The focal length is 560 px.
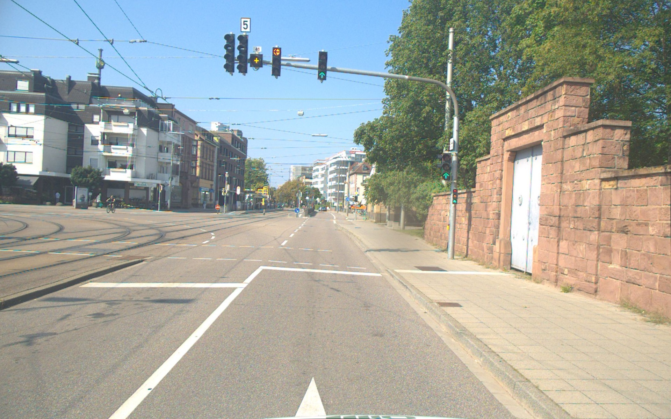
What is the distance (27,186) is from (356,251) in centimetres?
5653

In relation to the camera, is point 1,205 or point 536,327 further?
point 1,205

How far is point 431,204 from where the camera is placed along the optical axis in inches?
955

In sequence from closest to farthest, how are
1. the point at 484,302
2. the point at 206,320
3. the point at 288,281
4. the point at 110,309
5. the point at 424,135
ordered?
1. the point at 206,320
2. the point at 110,309
3. the point at 484,302
4. the point at 288,281
5. the point at 424,135

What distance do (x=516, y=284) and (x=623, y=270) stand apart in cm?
263

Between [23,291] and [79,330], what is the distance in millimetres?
2851

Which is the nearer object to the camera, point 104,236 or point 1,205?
point 104,236

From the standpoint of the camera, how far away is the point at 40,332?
21.5 feet

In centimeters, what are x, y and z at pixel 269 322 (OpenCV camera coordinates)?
(-93, 144, 732)

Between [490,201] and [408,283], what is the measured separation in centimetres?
558

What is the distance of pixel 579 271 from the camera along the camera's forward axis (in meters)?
10.1

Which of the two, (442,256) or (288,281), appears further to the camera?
(442,256)

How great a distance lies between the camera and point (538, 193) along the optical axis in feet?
42.4

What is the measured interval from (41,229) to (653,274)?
23.6 meters

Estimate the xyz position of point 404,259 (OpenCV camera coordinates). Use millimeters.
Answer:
(1936, 1552, 17146)

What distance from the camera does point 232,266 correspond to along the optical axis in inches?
520

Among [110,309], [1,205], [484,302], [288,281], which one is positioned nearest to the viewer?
[110,309]

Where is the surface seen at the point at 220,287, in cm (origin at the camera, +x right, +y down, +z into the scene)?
(-214, 139, 1003)

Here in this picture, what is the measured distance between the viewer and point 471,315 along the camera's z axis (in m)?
7.64

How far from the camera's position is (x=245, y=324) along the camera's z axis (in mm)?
7098

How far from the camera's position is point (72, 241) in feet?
62.8

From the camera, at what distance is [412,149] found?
1280 inches

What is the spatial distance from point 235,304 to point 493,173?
30.3 ft
